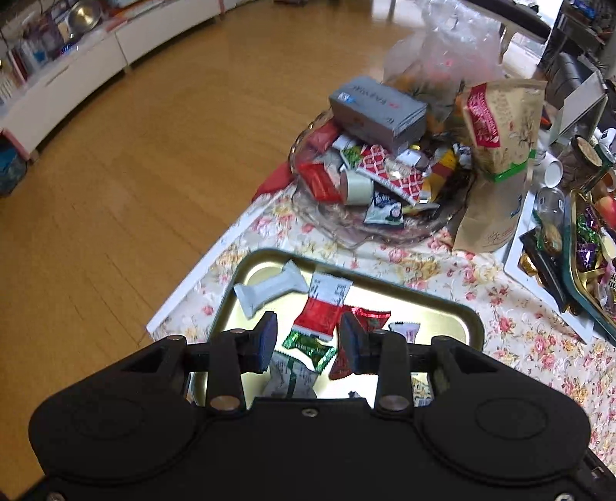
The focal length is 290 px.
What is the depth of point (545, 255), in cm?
32.6
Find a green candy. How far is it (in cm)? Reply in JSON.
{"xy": [315, 350], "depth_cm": 29.3}
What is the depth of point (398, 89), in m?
0.357
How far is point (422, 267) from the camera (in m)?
0.333
